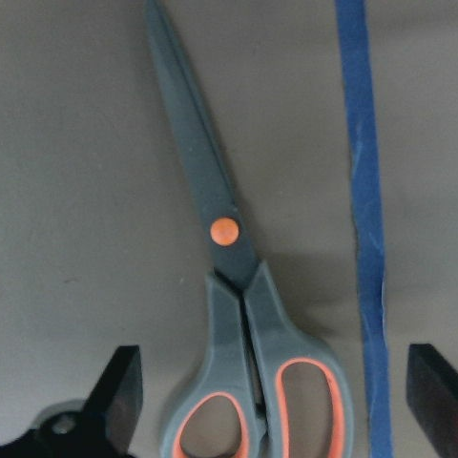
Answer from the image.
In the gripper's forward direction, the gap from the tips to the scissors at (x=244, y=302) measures 0.018 metres.
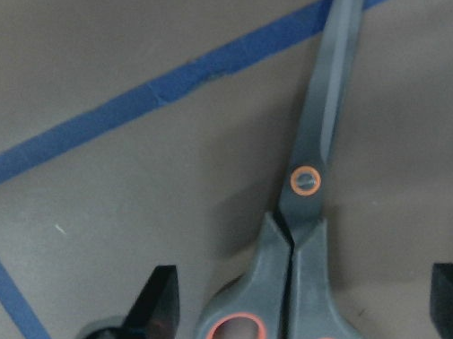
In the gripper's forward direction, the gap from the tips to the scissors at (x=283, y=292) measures 0.007 metres.
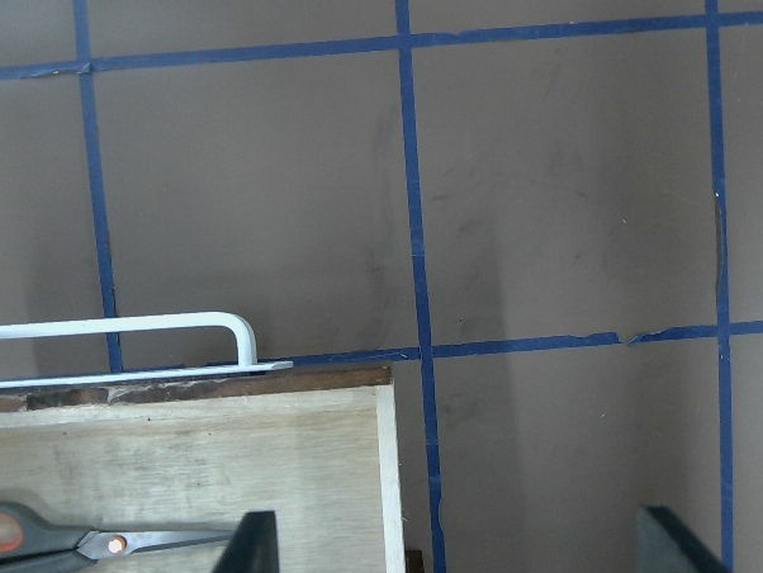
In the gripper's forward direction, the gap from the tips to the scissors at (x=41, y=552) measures 0.182 metres.
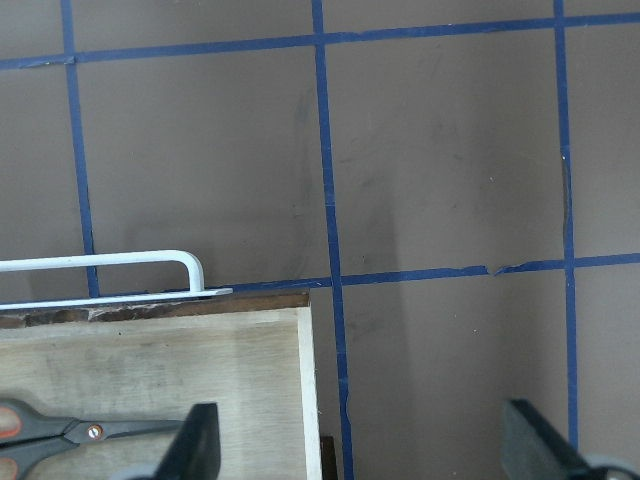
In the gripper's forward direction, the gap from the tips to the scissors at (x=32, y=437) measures 0.181 metres.
